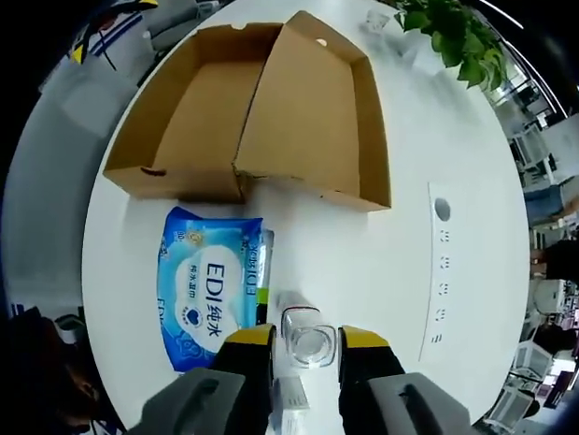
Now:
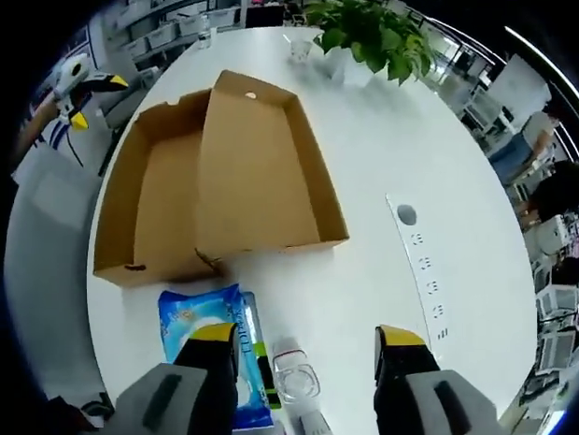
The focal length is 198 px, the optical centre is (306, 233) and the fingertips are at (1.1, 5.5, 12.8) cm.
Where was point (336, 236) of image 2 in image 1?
[378, 200]
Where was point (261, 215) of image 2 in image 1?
[311, 152]
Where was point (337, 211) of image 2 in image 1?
[386, 176]
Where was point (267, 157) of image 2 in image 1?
[328, 102]
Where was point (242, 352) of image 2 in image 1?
[246, 294]
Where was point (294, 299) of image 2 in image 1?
[316, 252]
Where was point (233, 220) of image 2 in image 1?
[281, 146]
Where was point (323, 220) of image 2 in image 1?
[368, 181]
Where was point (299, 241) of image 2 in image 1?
[345, 190]
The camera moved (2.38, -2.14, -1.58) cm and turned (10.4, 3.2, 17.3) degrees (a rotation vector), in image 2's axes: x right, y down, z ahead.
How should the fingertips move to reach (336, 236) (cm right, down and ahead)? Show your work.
Match in image 1: (378, 200)
Lens distortion: too large to triangulate
Estimated depth ≈ 23.6 cm
Right of the camera = (x - centre x) · depth / focal length = (336 - 306) · 23.6 / 198 = 3.6 cm
Down from the camera = (y - centre y) · depth / focal length = (236 - 233) · 23.6 / 198 = 0.4 cm
From the fingertips = (right, down, depth) - fingertips = (3.6, 0.4, 23.6) - (1.1, 5.5, 12.8) = (2.5, -5.1, 10.8) cm
Between the fingers? no
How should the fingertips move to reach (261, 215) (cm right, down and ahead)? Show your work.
Match in image 1: (311, 152)
Lens distortion: small
Corrected for the turn = (311, 152) rotated by (-10.4, -3.2, -17.3) degrees = (282, 194)
Shift in x = 282 - 261 = 21 px
Pixels from centre = 282 - 306 = -24 px
Depth = (focal length · move right - pixels from centre · move ahead) / shift = (198 · 2.38 - (-24) · (-1.58)) / 21 = (471.24 - 37.92) / 21 = 433.32 / 21 = 20.6 cm
Right of the camera = (x - centre x) · depth / focal length = (261 - 306) · 20.6 / 198 = -4.7 cm
Down from the camera = (y - centre y) · depth / focal length = (215 - 233) · 20.6 / 198 = -1.9 cm
From the fingertips = (right, down, depth) - fingertips = (-4.7, -1.9, 20.6) - (1.1, 5.5, 12.8) = (-5.8, -7.4, 7.8) cm
Between the fingers? no
